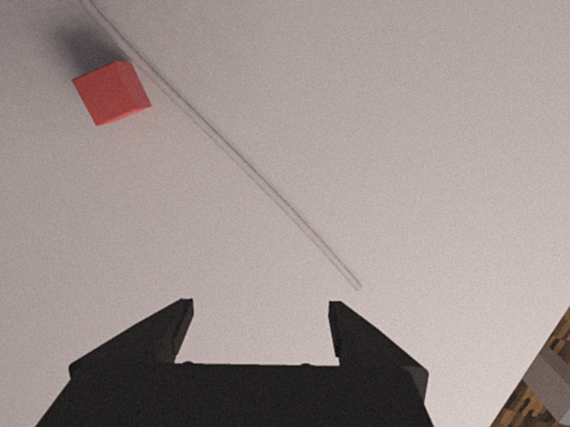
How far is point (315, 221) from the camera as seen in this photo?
0.314 m

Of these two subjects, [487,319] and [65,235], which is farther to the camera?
[487,319]

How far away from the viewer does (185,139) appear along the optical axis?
28.9 cm

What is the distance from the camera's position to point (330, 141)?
292 millimetres

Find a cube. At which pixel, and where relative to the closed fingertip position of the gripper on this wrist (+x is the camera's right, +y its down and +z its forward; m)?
(111, 92), offset (-0.102, -0.122, 0.070)

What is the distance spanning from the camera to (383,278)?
33.3 cm

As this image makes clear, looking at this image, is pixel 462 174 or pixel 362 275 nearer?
pixel 462 174

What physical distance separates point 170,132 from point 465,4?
22.9 centimetres

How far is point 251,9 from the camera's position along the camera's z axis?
26.1cm

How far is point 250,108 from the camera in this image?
283mm

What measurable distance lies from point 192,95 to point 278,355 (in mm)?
242

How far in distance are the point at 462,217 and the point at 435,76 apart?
0.384 ft

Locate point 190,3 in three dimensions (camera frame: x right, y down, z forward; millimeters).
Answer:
(-65, -144, 259)

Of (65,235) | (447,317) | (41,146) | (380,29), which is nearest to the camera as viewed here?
(380,29)

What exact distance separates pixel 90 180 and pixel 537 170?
13.99 inches

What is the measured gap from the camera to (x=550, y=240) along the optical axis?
32.5cm

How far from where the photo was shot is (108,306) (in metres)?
0.336

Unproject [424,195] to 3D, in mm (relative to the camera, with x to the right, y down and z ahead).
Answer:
(113, -15, 309)
